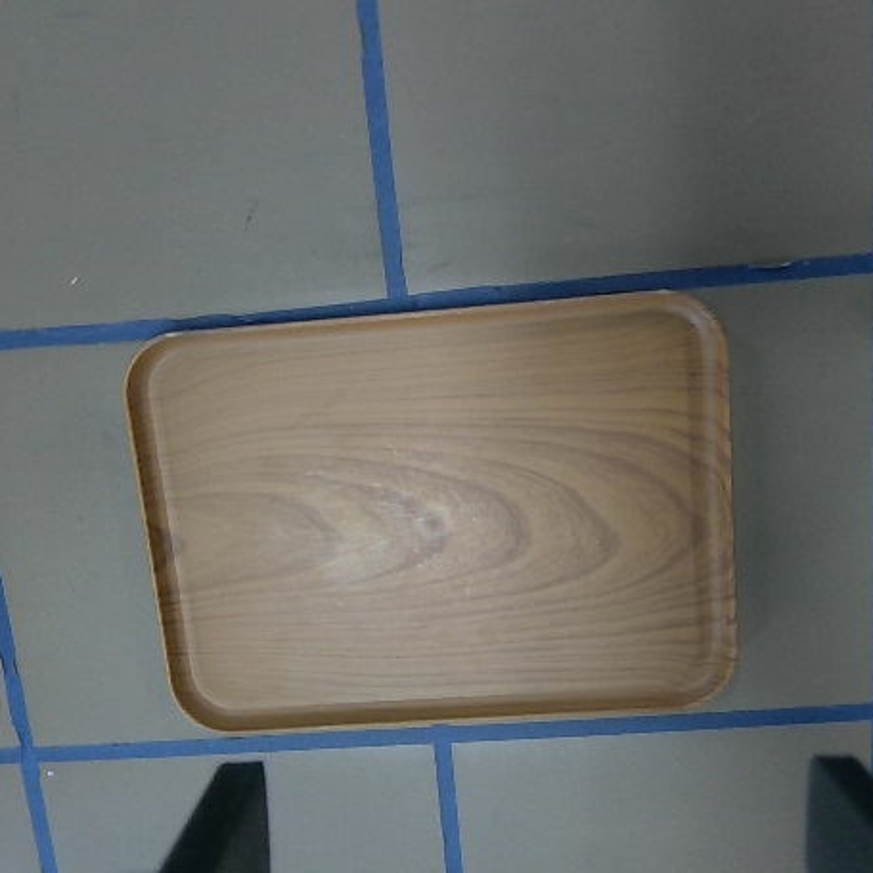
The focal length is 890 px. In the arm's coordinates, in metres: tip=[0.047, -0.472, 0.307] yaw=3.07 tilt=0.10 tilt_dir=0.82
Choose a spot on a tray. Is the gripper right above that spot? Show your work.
Tray: pixel (447, 515)
Going straight down, the gripper lands at: (524, 463)
Offset right in the image: about -0.041 m
Offset up in the image: about -0.028 m
Image right, in the arm's axes = (cos(yaw), sin(yaw)) = (cos(3.07), sin(3.07)) = (-0.997, 0.072)
Image up, in the arm's axes = (-sin(yaw), cos(yaw)) = (-0.072, -0.997)
Move = offset right * image right + offset up * image up = -0.041 * (-0.997, 0.072) + (-0.028) * (-0.072, -0.997) = (0.043, 0.025) m
Goal = tip + move = (0.047, -0.472) + (0.043, 0.025) = (0.090, -0.447) m
Distance to move = sqrt(0.043^2 + 0.025^2) = 0.050 m
Lined up (within 0.02 m)? 0.050 >= 0.02, so no
